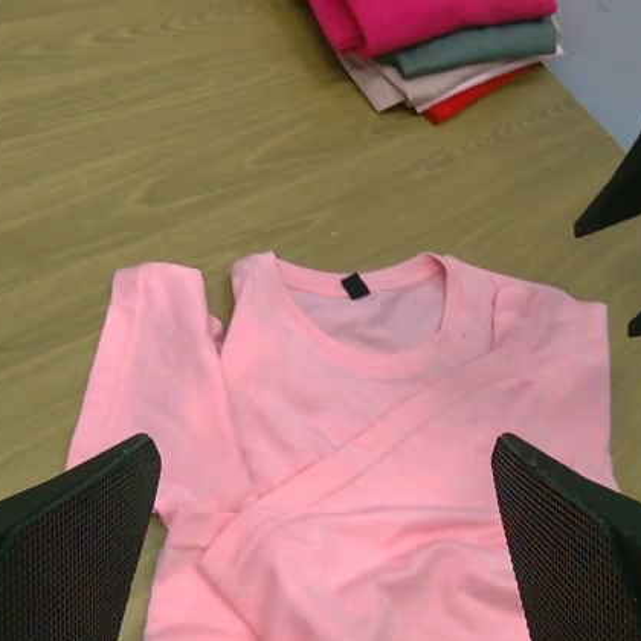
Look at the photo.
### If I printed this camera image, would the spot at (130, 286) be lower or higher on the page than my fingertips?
Higher.

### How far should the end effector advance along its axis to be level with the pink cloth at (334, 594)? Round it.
Roughly 4 cm.

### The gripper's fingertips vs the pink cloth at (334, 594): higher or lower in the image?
Higher.

